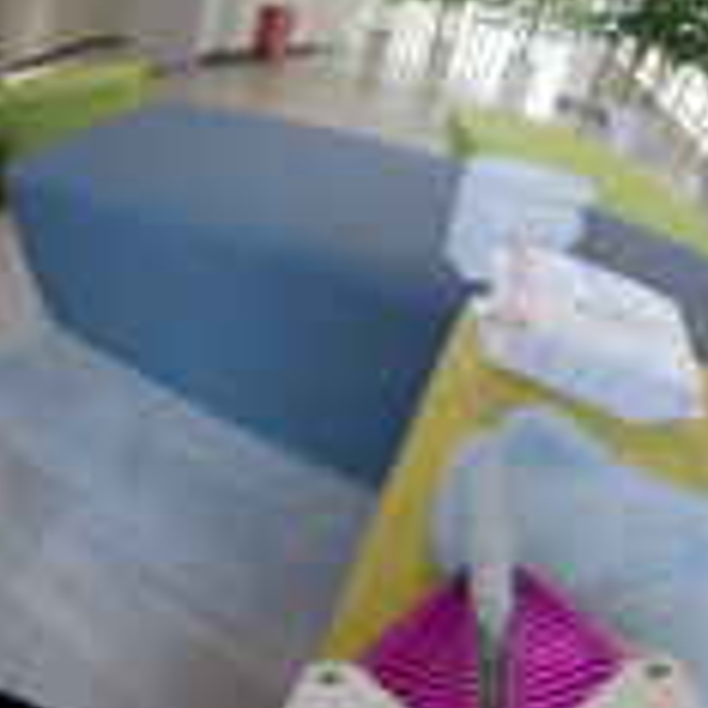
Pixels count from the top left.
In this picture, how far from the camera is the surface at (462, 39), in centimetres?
Roughly 537.5 cm.

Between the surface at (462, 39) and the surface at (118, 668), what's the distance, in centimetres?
Around 651.6 cm.

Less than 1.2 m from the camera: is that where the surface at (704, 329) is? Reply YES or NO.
YES

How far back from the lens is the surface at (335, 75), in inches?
173.9 in from the camera.

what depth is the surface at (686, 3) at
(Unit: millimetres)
The surface at (686, 3) sits about 2537 mm away.

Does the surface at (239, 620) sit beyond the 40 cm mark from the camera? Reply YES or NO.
YES

